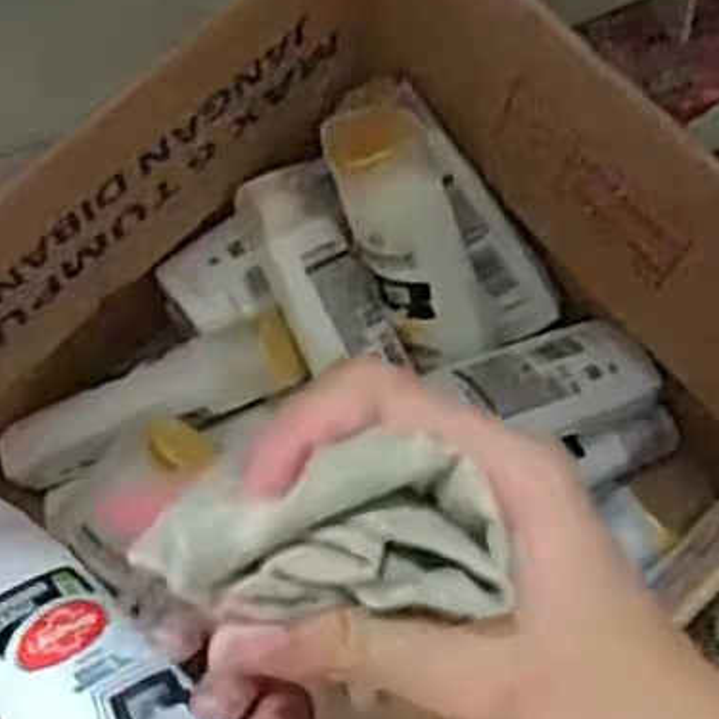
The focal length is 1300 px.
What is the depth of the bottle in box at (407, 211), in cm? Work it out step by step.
Edges: (358, 90), (454, 362)
True size: about 11.1 cm
Size in pixels = sqrt((454 - 358)^2 + (362 - 90)^2) = 288 px
Depth = focal length * true size / size in pixels = 1300 * 11.1 / 288 = 50.1 cm
